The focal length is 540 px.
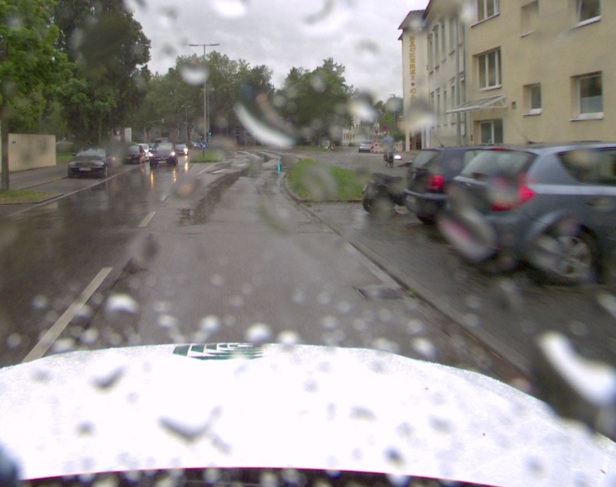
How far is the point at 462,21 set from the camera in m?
24.5

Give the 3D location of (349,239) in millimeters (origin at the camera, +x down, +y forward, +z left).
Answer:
(-110, 8637, -557)

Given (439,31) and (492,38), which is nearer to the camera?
(492,38)

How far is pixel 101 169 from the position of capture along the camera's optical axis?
22527 mm

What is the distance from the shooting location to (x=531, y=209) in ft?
20.2

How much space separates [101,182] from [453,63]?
1792cm

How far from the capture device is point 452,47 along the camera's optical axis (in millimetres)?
27177

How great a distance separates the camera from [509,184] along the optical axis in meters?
6.25

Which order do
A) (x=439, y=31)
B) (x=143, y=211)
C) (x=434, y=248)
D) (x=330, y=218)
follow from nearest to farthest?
(x=434, y=248), (x=330, y=218), (x=143, y=211), (x=439, y=31)

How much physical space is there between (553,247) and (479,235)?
0.70 m

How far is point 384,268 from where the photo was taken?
682cm

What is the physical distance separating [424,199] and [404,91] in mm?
48469

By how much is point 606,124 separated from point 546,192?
11362mm

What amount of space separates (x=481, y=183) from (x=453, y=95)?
22.7 metres

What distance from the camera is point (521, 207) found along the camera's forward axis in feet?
20.2

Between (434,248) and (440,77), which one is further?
(440,77)

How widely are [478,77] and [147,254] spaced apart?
18943mm

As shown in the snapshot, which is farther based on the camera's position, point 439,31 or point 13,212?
point 439,31

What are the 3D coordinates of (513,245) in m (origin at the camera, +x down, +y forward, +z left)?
(-0.03, 6.22, -2.06)

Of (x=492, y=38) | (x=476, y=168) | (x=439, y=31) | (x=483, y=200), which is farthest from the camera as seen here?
(x=439, y=31)

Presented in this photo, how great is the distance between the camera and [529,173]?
623 cm

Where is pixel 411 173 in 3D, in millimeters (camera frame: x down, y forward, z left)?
(-1226, 9670, -1693)

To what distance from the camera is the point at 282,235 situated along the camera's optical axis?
897 cm
